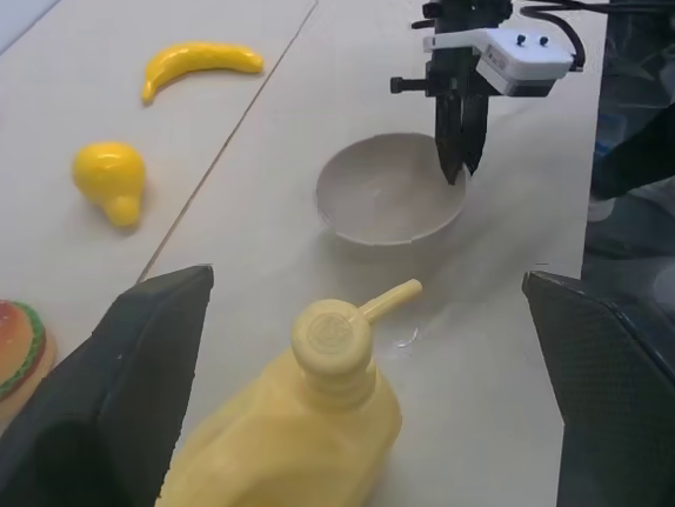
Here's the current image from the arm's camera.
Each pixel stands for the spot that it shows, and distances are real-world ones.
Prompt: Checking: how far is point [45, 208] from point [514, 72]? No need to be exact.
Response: around 39 centimeters

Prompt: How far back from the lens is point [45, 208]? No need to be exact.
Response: around 41 centimeters

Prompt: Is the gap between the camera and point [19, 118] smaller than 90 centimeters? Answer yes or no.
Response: yes

